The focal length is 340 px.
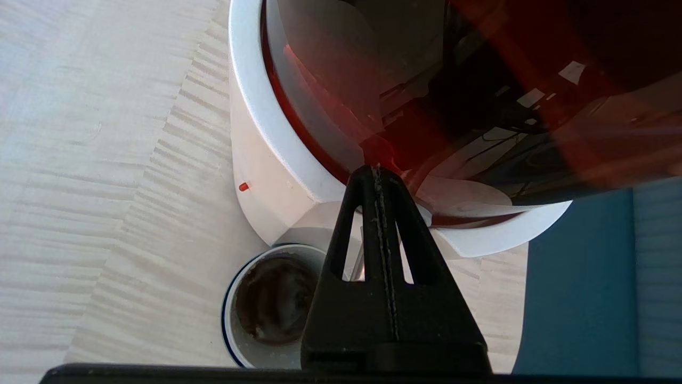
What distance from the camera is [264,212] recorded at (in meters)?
0.236

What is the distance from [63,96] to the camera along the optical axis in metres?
0.332

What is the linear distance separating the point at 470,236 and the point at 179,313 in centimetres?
28.3

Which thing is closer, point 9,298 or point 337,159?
point 337,159

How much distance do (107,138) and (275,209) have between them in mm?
242

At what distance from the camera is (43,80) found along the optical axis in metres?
0.330

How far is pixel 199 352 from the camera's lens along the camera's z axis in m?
0.317

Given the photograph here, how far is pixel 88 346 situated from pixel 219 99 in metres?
0.261

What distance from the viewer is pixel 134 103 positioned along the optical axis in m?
0.346

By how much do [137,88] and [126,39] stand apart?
0.192 ft

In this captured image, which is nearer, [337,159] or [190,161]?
[337,159]

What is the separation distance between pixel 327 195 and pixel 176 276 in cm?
25.2

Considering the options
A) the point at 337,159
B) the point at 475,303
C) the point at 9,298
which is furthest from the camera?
the point at 475,303

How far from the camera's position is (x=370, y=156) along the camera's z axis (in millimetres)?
136

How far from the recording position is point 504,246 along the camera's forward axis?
15.9 cm

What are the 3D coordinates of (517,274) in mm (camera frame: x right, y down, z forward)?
(221, 103, 436)

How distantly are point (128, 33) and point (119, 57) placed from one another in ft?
0.099

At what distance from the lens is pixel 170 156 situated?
343mm

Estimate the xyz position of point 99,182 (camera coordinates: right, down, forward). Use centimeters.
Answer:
(-23.3, -1.2, 32.4)

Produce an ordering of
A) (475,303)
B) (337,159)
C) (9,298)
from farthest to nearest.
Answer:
1. (475,303)
2. (9,298)
3. (337,159)

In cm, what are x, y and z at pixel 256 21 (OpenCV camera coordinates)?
(-3.7, -7.3, 14.5)

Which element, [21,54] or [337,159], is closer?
[337,159]

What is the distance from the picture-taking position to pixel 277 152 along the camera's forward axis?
0.135 meters
